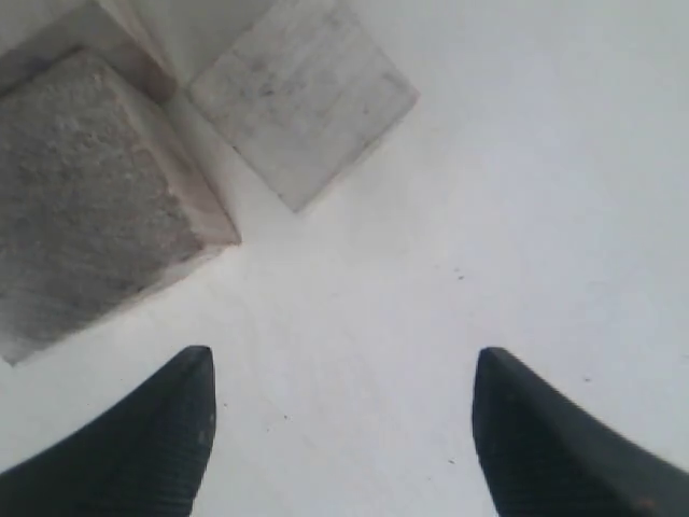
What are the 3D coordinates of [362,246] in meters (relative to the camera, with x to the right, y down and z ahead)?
(0.006, 0.002, 0.156)

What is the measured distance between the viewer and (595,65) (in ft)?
0.502

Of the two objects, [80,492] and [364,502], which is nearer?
[80,492]

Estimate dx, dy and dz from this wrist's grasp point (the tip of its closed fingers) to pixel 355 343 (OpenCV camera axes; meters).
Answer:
(0.004, 0.000, 0.038)

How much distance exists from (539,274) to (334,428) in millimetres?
77

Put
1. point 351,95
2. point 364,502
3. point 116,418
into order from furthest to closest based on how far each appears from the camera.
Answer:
point 364,502
point 351,95
point 116,418

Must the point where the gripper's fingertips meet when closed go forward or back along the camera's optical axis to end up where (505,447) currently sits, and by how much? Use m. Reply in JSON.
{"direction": "back", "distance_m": 0.020}

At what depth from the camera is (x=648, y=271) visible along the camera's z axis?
0.161m

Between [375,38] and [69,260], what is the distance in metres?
0.099

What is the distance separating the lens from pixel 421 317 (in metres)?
0.158

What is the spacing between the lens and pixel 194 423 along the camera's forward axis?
10.4 cm

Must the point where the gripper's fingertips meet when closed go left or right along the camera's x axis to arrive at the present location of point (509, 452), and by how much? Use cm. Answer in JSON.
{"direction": "right", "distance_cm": 3.1}

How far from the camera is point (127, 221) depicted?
101 mm

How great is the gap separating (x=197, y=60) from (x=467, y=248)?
9.4 cm

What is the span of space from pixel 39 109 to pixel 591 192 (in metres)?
0.142

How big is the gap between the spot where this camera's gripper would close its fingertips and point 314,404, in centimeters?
4.4

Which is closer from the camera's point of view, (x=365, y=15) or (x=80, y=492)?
(x=80, y=492)

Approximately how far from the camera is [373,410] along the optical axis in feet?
0.525

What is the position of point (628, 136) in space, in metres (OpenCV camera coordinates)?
(0.083, -0.029, 0.156)

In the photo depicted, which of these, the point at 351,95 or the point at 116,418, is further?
the point at 351,95

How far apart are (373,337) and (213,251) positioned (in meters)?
0.062

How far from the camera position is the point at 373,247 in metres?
0.156

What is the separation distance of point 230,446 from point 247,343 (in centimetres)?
3.2

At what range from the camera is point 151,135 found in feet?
0.356

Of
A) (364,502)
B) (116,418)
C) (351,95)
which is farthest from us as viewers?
(364,502)

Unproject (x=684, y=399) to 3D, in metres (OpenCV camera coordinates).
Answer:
(0.104, 0.049, 0.164)

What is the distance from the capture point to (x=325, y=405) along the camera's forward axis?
15.9 cm
